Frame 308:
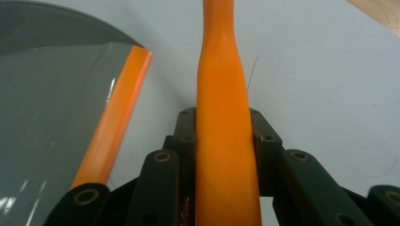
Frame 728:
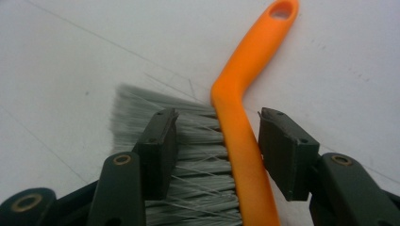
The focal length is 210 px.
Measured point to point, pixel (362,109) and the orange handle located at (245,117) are 0.079 m apart.
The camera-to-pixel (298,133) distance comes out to 0.074 m.
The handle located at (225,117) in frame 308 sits 0.086 m from the camera.
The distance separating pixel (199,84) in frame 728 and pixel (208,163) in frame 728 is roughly 0.066 m.
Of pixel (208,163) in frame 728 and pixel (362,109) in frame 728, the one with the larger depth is pixel (362,109) in frame 728.
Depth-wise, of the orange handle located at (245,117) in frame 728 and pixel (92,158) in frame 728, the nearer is the orange handle located at (245,117) in frame 728.
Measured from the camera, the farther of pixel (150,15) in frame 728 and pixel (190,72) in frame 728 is pixel (150,15) in frame 728.
